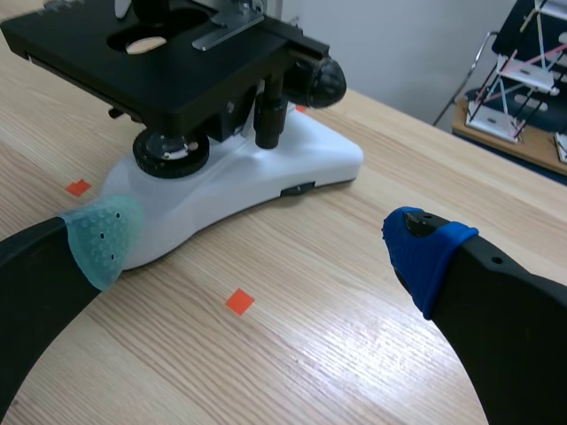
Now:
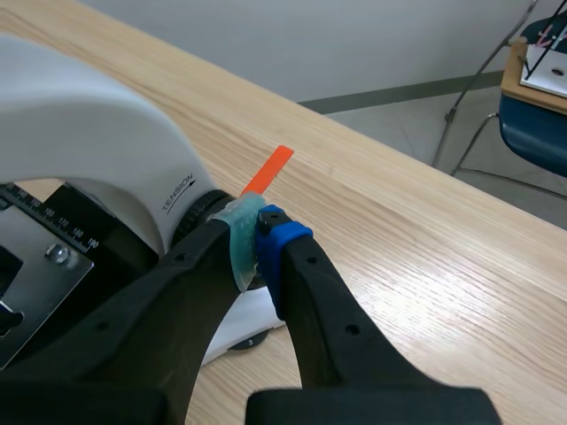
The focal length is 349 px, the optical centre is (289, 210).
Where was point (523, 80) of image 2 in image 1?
[467, 122]
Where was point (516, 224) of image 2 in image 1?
[479, 156]
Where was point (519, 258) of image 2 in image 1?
[484, 174]
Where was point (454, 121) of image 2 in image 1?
hidden
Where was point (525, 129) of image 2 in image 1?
hidden
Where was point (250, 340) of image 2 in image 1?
[299, 187]
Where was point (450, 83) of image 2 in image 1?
hidden
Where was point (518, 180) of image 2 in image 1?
hidden
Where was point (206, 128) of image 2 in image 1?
hidden
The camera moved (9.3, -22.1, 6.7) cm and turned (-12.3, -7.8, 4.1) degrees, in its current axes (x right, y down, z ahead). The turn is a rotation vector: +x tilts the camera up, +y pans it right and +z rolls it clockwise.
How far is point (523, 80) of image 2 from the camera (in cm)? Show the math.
Same point in image 1: (467, 122)
Lens distortion: small
With the camera's turn undone = (467, 122) rotated by (12.3, 7.8, -4.1) degrees = (541, 7)
Shift in y = 7 - 80 = -73 px
Pixels from centre = 7 - 210 = -203 px
Depth = (focal length · move down - pixels from centre · move ahead) / shift = (349 · (-22.1) - (-203) · 6.7) / (-73) = (-7712.9 - (-1360.1)) / (-73) = -6352.8 / (-73) = 87.0 cm
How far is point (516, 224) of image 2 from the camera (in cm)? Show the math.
Same point in image 1: (479, 156)
Lens distortion: small
With the camera's turn undone = (479, 156) rotated by (12.3, 7.8, -4.1) degrees = (554, 48)
Shift in y = 48 - 224 = -176 px
Pixels from centre = 48 - 210 = -162 px
Depth = (focal length · move down - pixels from centre · move ahead) / shift = (349 · (-22.1) - (-162) · 6.7) / (-176) = (-7712.9 - (-1085.4)) / (-176) = -6627.5 / (-176) = 37.7 cm
